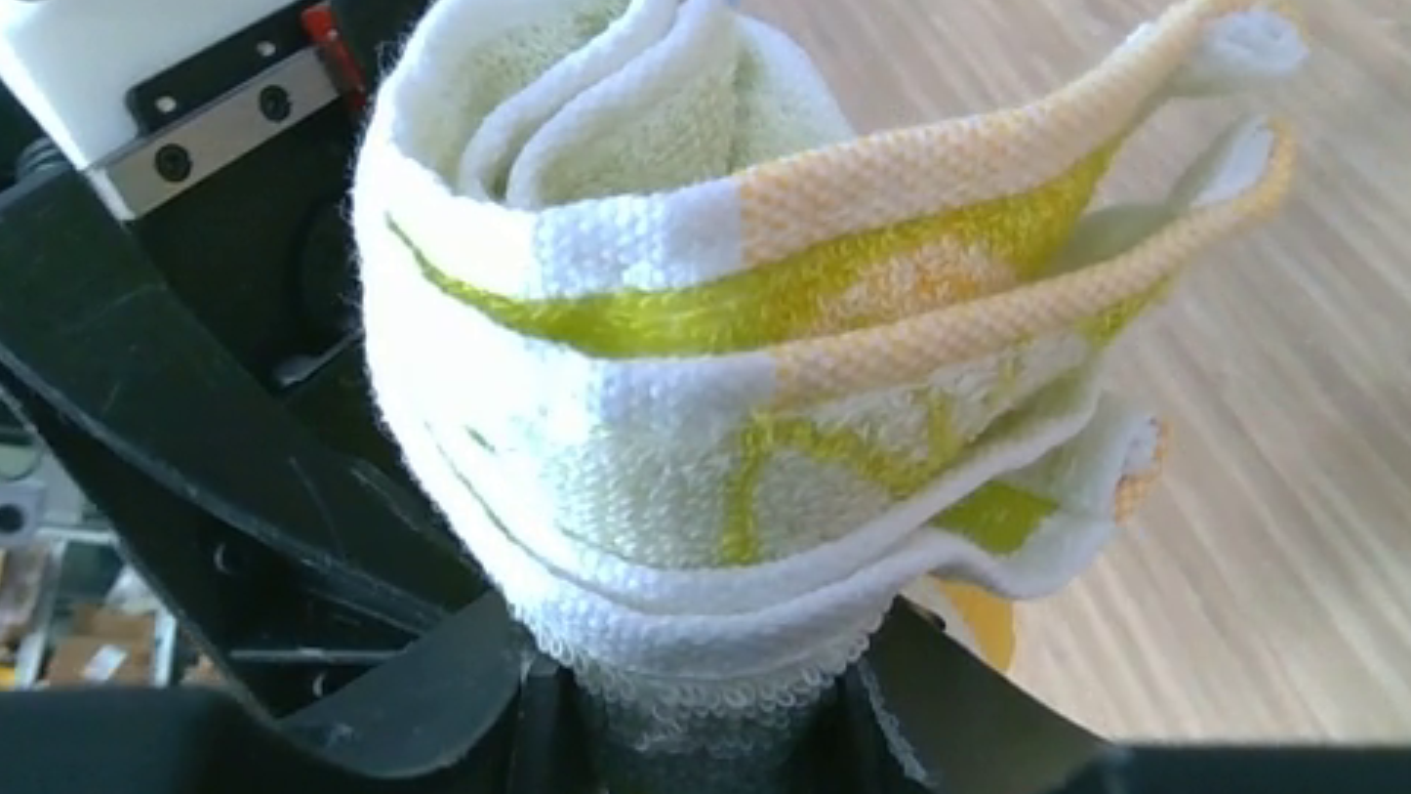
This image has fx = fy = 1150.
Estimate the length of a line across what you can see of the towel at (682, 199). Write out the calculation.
Physical size ≈ 7.5 cm
Opposite edges: (438, 0), (1102, 542)
Apparent size = √((1102 − 438)² + (542 − 0)²) = 857 px
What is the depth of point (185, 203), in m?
0.18
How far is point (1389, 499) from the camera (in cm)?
25.4
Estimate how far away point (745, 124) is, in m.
0.10
